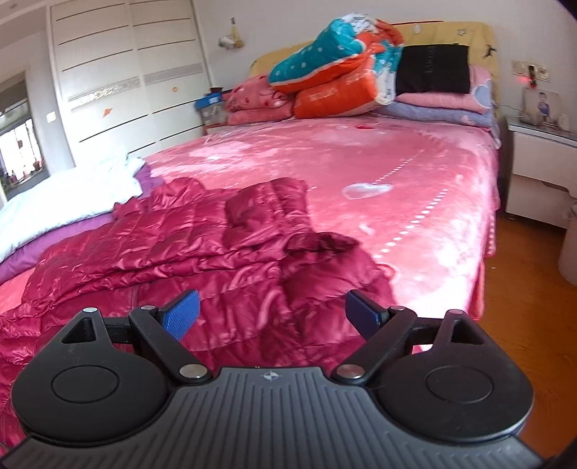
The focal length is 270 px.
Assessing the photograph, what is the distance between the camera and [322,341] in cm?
20.2

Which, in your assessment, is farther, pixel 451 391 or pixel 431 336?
pixel 431 336

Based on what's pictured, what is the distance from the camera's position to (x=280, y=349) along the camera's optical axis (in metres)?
0.207

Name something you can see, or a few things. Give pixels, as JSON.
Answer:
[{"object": "nightstand", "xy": [537, 172]}, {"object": "folded-in sleeve", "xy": [267, 205]}]

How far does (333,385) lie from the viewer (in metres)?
0.056

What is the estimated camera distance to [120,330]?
82mm

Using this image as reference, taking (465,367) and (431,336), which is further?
(431,336)

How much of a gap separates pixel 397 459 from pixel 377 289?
0.202m

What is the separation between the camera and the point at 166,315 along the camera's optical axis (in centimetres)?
9.6

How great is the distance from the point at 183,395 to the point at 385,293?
20.4 centimetres

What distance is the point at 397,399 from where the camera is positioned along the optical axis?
0.049 metres

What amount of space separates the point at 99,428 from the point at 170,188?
49.1 cm

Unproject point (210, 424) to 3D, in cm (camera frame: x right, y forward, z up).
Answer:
(-1.6, 4.3, -3.5)

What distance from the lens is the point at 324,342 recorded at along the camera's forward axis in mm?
201

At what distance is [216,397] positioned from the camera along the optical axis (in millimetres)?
51

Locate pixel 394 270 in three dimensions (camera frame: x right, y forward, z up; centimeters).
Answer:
(11.8, 28.9, -3.0)

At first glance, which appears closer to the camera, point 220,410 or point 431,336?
point 220,410

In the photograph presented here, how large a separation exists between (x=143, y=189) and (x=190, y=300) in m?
0.557
